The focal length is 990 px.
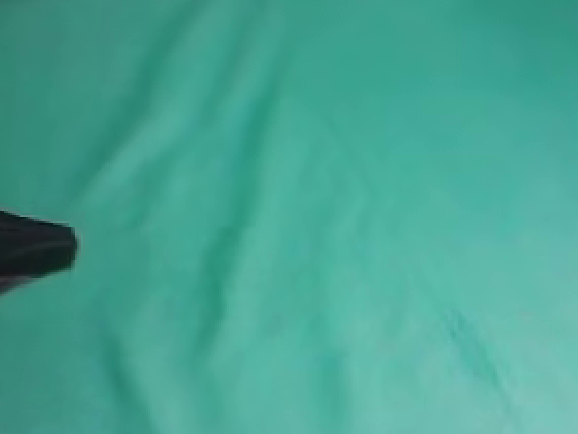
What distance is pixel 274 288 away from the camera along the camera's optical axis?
2.267 ft

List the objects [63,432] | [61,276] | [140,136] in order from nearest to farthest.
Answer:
[63,432] → [61,276] → [140,136]

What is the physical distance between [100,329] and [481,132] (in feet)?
1.147

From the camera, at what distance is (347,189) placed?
0.758 m

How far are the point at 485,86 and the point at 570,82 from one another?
7.4 cm

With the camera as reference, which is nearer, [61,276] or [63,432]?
[63,432]

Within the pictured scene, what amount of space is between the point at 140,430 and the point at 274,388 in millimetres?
90

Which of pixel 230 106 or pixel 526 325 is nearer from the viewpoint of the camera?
pixel 526 325

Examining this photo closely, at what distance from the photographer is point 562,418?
64.1 centimetres

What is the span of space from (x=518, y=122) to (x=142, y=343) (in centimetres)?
36.6

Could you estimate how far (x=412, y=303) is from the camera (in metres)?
0.692

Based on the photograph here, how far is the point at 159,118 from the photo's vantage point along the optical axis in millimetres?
793

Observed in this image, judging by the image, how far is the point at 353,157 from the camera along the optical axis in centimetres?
78.1

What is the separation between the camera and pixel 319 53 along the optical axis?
0.859 m

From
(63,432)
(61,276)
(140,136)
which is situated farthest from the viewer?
(140,136)

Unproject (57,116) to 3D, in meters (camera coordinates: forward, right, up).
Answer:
(0.790, -0.182, 0.078)

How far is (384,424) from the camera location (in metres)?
0.626

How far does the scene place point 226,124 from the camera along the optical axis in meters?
0.795

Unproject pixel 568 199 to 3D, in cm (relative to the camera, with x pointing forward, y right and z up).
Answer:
(76.9, 21.5, 1.3)

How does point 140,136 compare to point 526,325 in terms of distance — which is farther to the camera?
point 140,136

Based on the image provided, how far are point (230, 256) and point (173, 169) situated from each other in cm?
9.5

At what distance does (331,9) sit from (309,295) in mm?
317

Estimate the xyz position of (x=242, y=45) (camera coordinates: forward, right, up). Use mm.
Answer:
(857, -40, 145)
